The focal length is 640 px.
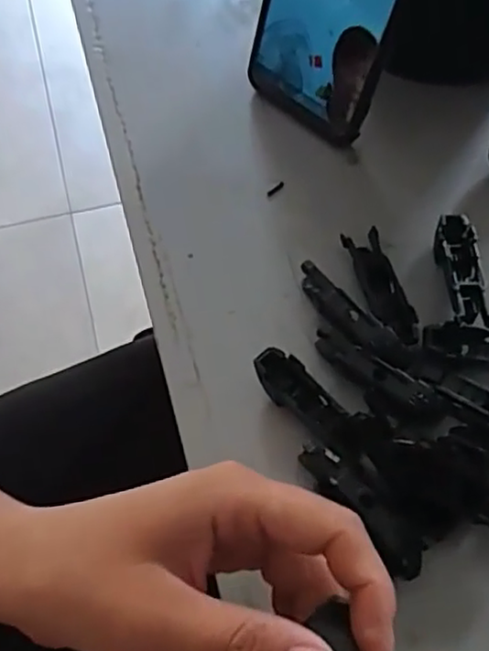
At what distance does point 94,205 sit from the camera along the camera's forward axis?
3.468ft

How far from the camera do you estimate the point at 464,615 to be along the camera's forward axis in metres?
0.27

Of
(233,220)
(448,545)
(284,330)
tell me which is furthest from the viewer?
(233,220)

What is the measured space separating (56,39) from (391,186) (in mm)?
1048

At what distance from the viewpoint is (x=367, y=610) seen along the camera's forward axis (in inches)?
7.12

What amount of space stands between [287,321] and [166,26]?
0.23 meters

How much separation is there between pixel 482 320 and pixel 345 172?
12.1 centimetres

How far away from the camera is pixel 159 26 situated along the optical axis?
0.43 meters

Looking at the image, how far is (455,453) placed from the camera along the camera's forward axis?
283mm

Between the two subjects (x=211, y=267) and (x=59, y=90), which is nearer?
(x=211, y=267)

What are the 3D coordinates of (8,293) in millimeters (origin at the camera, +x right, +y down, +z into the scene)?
(-334, -42, 967)

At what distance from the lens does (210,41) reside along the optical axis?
42.1 cm

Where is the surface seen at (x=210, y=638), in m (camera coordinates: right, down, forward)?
(-0.009, 0.088, 0.176)

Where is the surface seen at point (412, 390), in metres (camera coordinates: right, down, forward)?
(0.081, 0.032, 0.295)

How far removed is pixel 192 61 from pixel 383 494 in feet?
0.95

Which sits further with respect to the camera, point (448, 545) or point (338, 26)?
point (338, 26)

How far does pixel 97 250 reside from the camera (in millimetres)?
1086

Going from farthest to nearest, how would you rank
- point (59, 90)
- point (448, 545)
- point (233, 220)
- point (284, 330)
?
point (59, 90)
point (233, 220)
point (284, 330)
point (448, 545)

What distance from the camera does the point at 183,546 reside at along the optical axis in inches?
7.57

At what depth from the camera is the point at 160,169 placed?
0.39 metres

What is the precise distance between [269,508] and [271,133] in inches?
10.26

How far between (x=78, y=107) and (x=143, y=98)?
766mm
